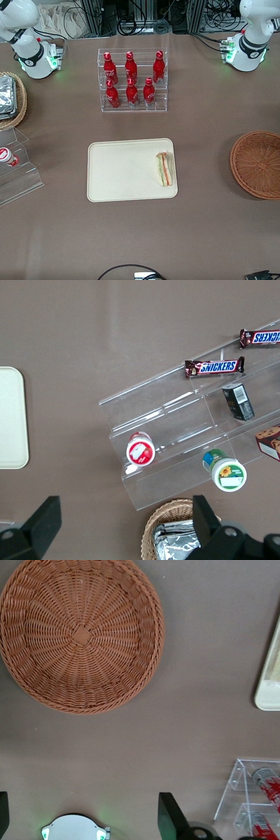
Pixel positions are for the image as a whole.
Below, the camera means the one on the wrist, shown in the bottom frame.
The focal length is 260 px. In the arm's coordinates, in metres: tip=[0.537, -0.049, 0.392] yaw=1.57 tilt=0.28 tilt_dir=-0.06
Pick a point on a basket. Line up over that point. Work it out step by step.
Basket: pixel (81, 632)
Where the gripper would land: (100, 657)
Offset right in the picture ≈ -0.035 m
Offset up in the picture ≈ 0.048 m
Picture right, in the arm's axes = (cos(yaw), sin(yaw)) = (cos(1.57), sin(1.57)) = (0.001, 1.000)
Picture up, in the arm's axes = (-sin(yaw), cos(yaw)) = (-1.000, 0.001)
Move = offset right × picture right + offset up × picture up = -0.035 × (0.001, 1.000) + 0.048 × (-1.000, 0.001) = (-0.048, -0.035) m
Goal = tip + move = (0.537, -0.049) + (-0.048, -0.035) = (0.489, -0.084) m
Length of the move = √((-0.048)² + (-0.035)²) = 0.059 m
Already lined up (within 0.02 m)? 0.059 ≥ 0.02, so no
